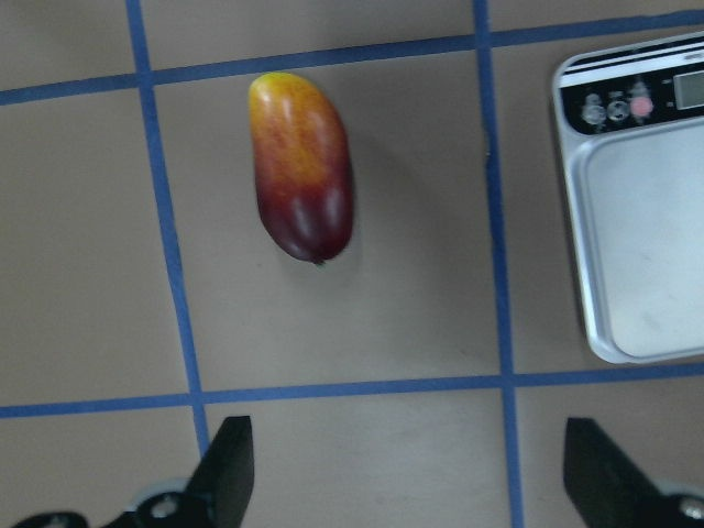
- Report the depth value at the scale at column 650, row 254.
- 0.332 m.
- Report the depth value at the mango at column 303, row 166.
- 0.308 m.
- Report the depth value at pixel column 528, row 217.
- 0.347 m.
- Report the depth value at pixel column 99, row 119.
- 0.356 m.
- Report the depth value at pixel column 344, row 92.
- 0.342 m.
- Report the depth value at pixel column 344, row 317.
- 0.367 m.
